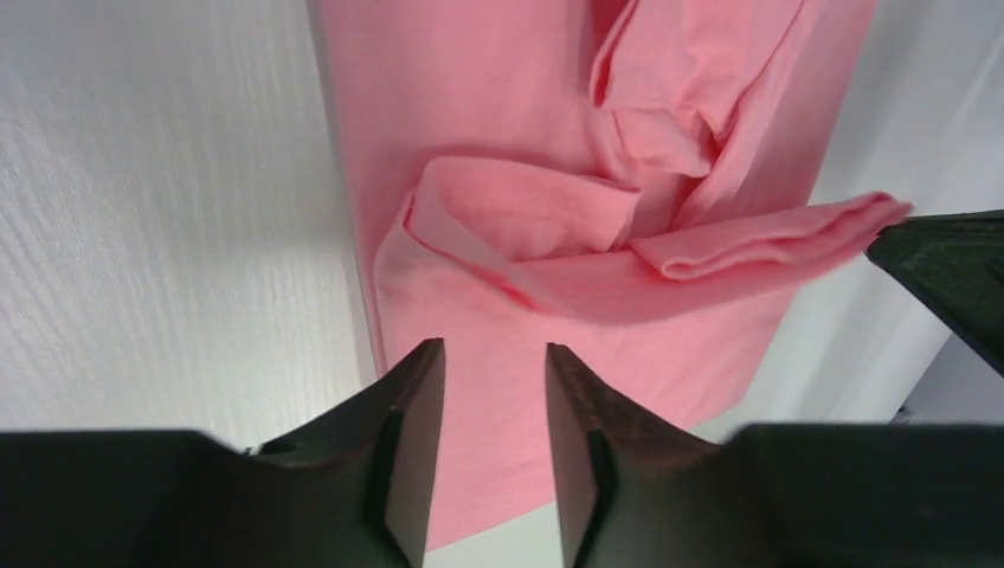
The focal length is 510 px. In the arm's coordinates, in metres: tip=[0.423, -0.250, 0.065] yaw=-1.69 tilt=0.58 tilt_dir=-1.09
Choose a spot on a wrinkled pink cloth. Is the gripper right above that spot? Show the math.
Wrinkled pink cloth: at (584, 139)
Where the gripper would land: (440, 287)
Error right in the image ≈ 0.059 m
Error up in the image ≈ 0.042 m
Image right, in the arm's axes = (cos(yaw), sin(yaw)) = (cos(-1.69), sin(-1.69)) = (-0.119, -0.993)
Image up, in the arm's axes = (-sin(yaw), cos(yaw)) = (0.993, -0.119)
Move = error right × image right + error up × image up = 0.059 × (-0.119, -0.993) + 0.042 × (0.993, -0.119) = (0.035, -0.064) m
New position = tip + move = (0.423, -0.250) + (0.035, -0.064) = (0.458, -0.314) m
Length of the move = √(0.035² + (-0.064)²) = 0.073 m
Lined up (within 0.02 m)? 0.073 ≥ 0.02, so no
